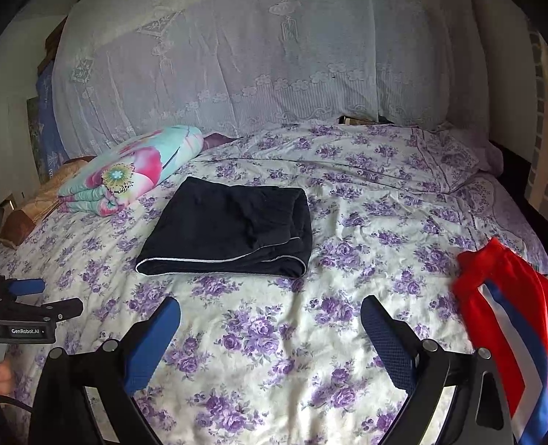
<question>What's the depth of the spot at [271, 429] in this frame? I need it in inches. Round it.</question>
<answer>5 inches</answer>
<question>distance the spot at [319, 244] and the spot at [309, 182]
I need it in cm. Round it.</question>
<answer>21 centimetres</answer>
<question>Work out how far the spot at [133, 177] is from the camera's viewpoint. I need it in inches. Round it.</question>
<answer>19 inches</answer>
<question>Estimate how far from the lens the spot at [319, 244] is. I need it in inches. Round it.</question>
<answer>13 inches</answer>
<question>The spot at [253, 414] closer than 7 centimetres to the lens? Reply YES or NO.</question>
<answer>NO</answer>
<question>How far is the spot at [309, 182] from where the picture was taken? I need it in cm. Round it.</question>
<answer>50 centimetres</answer>
